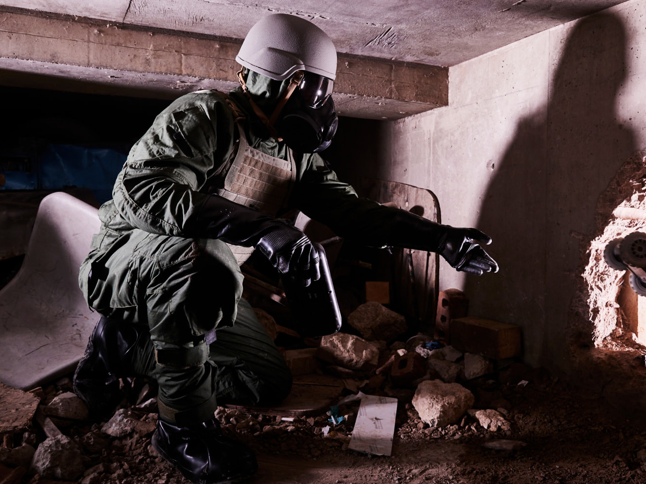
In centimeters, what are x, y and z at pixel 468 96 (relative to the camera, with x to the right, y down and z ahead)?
(106, -106, 393)

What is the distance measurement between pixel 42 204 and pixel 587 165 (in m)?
3.53

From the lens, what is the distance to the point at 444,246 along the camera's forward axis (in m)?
2.42

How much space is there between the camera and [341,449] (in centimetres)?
263

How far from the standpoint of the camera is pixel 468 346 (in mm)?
3625

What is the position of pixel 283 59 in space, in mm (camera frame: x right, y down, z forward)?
(-163, -776, 2363)

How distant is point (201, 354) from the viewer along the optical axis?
2334 millimetres

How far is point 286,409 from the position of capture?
2974 millimetres

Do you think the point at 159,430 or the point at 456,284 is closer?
the point at 159,430

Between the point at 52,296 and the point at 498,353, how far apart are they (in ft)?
9.72

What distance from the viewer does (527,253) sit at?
341 centimetres

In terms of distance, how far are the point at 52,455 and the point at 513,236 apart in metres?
2.75

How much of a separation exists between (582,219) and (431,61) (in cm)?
169

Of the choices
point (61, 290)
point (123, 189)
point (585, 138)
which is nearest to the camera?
point (123, 189)

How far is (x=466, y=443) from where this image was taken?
2.64m

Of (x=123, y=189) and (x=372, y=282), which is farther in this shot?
(x=372, y=282)

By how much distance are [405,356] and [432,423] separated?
2.43 feet

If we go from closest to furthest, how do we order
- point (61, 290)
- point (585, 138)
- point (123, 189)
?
point (123, 189) → point (585, 138) → point (61, 290)

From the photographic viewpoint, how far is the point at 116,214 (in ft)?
8.64

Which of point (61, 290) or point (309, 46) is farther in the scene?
point (61, 290)

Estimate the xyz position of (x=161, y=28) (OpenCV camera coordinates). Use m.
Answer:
(-0.98, -1.31, 3.48)

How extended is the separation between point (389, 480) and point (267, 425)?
0.79 m

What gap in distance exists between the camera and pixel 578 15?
2.92 metres
